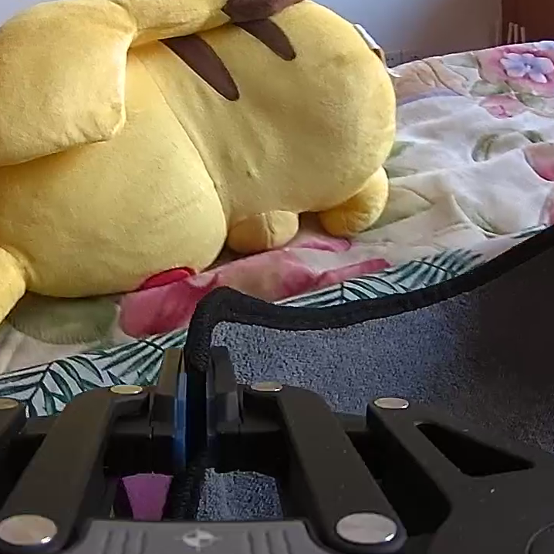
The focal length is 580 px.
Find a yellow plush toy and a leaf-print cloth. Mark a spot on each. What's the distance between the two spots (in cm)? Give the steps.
Yellow plush toy: at (128, 137), depth ≈ 39.0 cm
Leaf-print cloth: at (510, 137), depth ≈ 59.4 cm
Gap across the image ≈ 41.2 cm
Depth gap = 59.4 - 39.0 = 20.4 cm
Total distance = √(gap across the image² + depth gap²) = √(41.2² + 20.4²) = 46.0 cm
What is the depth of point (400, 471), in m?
0.076
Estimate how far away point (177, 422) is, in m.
0.100
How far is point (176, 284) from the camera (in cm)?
41.9
